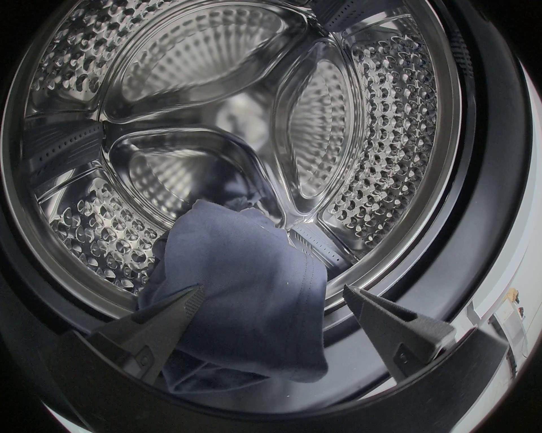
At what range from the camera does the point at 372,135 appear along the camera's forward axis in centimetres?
23.4

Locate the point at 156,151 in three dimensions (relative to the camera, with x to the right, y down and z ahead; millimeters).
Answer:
(-190, -108, 194)

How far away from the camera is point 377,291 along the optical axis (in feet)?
0.33

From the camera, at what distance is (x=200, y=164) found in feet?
0.75

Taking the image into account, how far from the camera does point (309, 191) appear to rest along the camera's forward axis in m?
0.32

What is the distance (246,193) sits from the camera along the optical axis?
0.28 m

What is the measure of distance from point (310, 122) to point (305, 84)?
7.0 cm

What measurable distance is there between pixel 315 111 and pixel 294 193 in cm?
17.0

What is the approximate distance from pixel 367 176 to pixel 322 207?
0.12m

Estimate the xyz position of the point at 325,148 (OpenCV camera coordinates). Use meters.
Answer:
(0.119, -0.145, 0.287)

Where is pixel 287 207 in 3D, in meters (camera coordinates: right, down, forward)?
(0.036, -0.018, 0.316)

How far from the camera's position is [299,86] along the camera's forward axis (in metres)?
0.19

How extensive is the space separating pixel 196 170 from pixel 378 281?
0.957ft

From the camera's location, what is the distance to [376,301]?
0.201ft

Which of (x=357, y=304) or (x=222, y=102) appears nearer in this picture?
(x=357, y=304)

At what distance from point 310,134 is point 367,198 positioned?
16.4cm

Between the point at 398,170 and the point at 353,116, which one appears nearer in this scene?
the point at 398,170

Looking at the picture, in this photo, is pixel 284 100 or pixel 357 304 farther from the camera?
pixel 284 100

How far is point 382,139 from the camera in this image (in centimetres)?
21.8

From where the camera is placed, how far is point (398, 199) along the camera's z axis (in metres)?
0.20

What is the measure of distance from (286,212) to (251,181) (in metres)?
0.10

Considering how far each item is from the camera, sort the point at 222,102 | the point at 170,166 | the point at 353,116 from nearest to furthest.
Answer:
the point at 222,102
the point at 170,166
the point at 353,116

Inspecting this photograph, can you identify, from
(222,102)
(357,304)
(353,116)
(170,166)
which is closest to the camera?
(357,304)
